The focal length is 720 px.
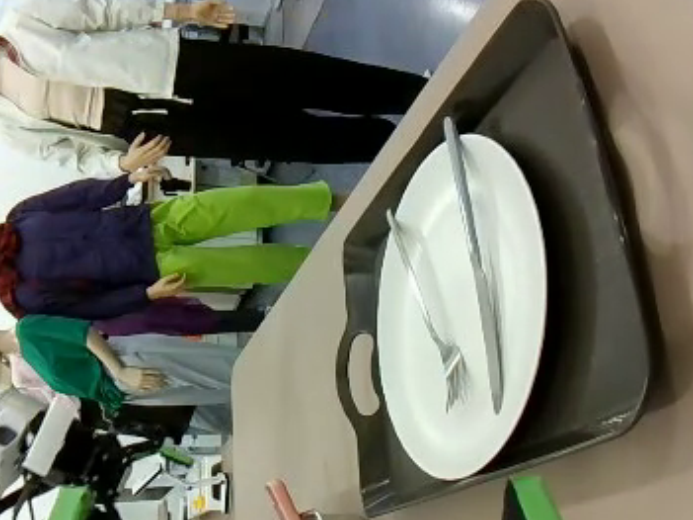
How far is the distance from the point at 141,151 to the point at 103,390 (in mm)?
918

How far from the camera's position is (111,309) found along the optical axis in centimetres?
263.8

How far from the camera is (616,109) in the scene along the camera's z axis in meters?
0.409

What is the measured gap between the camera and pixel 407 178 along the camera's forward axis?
0.632 metres

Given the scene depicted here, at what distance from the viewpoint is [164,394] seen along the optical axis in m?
2.538

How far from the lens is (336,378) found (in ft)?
2.645

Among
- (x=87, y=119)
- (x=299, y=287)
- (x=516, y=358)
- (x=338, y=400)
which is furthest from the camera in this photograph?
(x=87, y=119)

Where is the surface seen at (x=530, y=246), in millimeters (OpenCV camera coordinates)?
(117, -10, 448)

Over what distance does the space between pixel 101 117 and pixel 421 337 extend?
186.2 centimetres

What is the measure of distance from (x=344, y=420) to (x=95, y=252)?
2030 mm

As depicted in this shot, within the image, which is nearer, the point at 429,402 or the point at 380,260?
the point at 429,402

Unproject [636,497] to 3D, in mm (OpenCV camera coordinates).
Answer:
(162, 128, 359)

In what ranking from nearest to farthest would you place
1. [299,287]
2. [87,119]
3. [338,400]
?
[338,400] → [299,287] → [87,119]

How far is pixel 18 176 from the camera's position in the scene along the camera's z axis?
15.957 ft

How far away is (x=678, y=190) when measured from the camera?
356 mm

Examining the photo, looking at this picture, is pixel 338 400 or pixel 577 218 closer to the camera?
pixel 577 218

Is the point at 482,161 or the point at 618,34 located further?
the point at 482,161

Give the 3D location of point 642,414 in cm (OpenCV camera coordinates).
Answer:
(15.0, 7.5, 33.5)

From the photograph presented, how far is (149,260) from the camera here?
2664 millimetres

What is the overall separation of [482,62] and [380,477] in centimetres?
38.8

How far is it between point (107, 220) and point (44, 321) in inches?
17.88

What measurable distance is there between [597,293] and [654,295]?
43 mm

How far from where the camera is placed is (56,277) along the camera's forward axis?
250.6 cm
